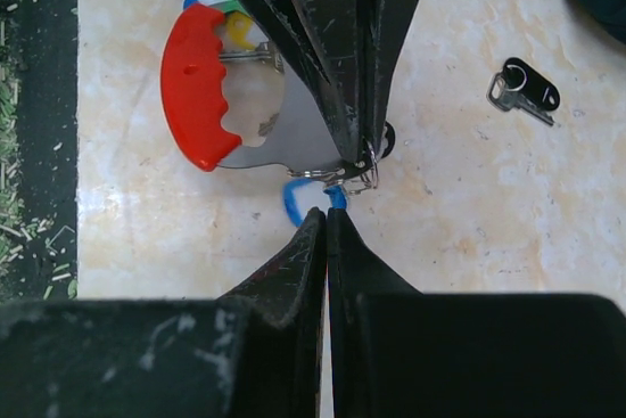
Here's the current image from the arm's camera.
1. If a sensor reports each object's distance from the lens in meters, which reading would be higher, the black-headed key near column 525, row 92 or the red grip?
the black-headed key
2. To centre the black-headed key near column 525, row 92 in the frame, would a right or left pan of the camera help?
right
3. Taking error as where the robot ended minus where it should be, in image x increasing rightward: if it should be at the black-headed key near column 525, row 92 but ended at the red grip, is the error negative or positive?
negative
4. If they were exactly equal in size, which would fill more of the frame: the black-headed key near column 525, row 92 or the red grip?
the red grip
